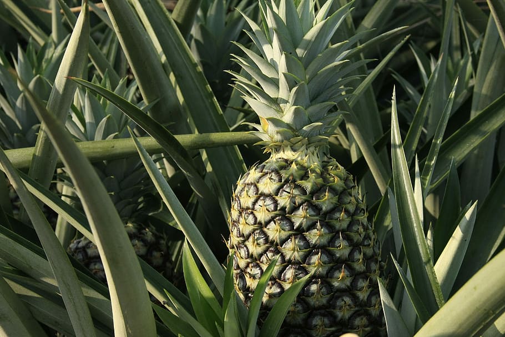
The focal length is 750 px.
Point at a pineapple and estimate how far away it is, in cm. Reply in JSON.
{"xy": [120, 185], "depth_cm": 89.2}
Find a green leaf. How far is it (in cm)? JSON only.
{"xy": [413, 224], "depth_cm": 69.4}
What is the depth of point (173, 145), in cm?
79.2
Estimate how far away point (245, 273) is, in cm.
75.3
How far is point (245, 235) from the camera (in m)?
0.75
